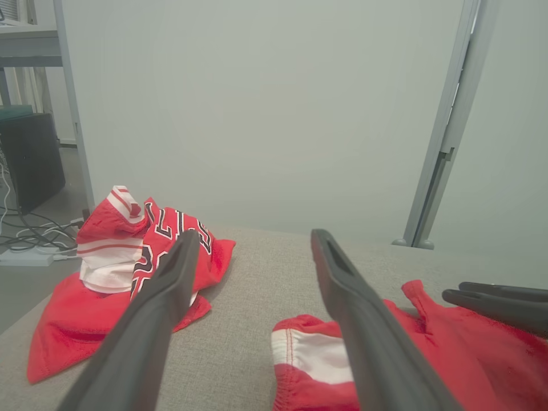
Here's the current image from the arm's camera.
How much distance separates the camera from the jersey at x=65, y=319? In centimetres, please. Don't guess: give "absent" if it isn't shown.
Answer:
24.0
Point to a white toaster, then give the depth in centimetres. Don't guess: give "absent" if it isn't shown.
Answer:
absent
